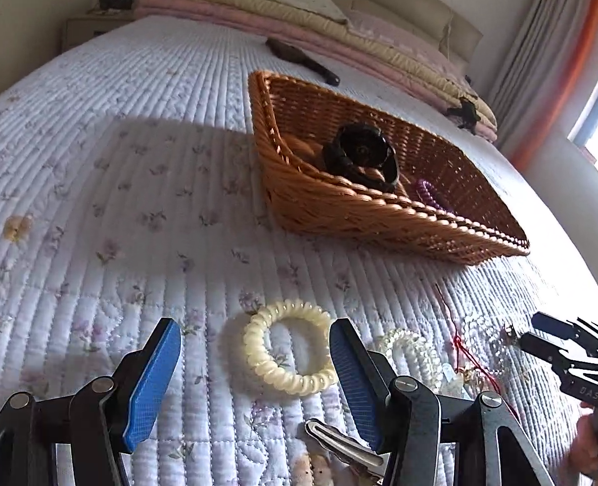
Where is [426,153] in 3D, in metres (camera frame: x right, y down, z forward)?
(0.164, -0.111, 0.353)

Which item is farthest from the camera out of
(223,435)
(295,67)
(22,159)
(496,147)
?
(496,147)

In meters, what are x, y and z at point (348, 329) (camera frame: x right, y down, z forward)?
(0.018, 0.030, 0.104)

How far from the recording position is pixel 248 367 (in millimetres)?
136

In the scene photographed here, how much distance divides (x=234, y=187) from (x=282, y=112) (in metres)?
0.114

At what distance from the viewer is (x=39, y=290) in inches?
4.33

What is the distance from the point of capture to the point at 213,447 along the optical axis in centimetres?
10.3

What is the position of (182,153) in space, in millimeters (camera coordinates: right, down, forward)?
(-92, -73, 227)

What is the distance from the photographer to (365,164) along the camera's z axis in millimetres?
257

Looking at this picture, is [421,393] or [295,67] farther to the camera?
[295,67]

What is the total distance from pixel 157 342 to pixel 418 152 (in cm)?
35.6

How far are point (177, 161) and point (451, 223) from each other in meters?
0.205

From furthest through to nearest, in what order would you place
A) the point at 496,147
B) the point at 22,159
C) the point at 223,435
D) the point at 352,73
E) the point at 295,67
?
the point at 496,147, the point at 352,73, the point at 295,67, the point at 22,159, the point at 223,435

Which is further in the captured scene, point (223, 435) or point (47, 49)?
point (47, 49)

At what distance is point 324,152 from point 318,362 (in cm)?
16.7

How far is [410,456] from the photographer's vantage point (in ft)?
0.170

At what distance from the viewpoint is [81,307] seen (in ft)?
0.384

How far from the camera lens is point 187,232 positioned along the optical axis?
0.175 metres

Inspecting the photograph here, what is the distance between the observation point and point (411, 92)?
1124 mm

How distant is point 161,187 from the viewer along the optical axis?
7.53 inches

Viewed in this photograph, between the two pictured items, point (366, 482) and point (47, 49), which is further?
point (47, 49)

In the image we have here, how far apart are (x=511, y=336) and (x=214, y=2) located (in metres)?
1.166

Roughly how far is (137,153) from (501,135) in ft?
7.760
